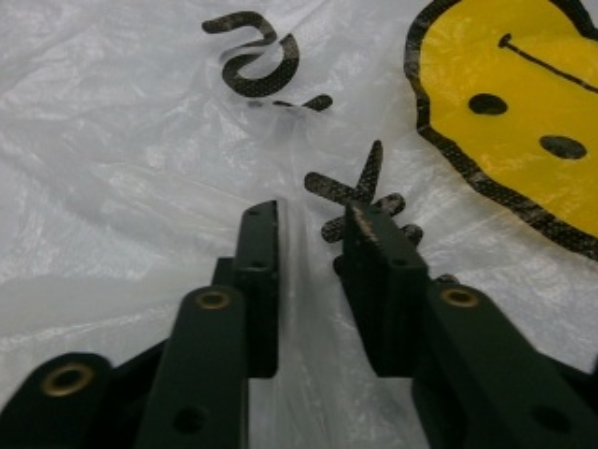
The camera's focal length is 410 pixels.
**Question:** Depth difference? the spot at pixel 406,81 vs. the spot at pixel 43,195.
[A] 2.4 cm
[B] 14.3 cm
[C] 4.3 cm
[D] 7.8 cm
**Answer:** A

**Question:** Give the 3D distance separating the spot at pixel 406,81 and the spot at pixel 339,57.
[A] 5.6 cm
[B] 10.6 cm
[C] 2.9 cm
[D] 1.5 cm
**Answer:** C

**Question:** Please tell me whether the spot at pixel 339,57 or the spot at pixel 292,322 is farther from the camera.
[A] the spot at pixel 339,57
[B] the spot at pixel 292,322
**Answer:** A

